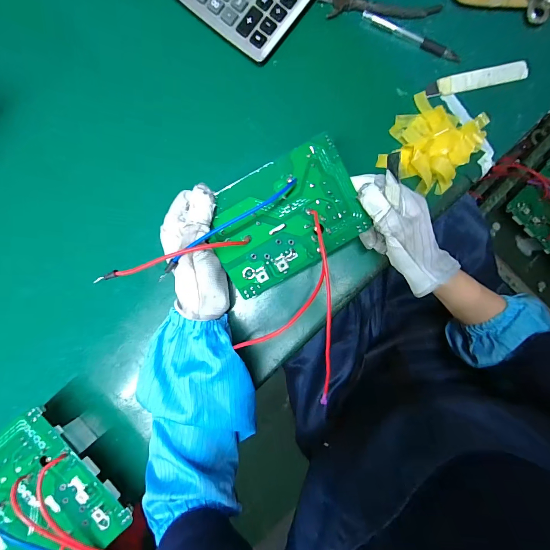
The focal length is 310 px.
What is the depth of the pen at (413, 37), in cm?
37.8
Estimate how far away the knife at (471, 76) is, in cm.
38.2
